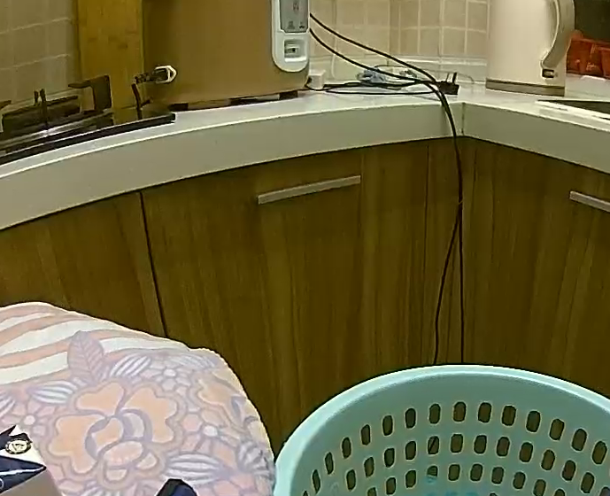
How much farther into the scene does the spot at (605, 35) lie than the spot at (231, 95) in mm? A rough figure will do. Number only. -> 353
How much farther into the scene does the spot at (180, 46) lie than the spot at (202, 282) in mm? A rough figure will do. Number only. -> 101
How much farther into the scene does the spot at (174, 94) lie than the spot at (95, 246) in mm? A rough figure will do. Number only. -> 205
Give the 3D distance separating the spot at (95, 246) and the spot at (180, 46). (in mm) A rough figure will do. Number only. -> 335
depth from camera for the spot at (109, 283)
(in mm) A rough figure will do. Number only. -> 568
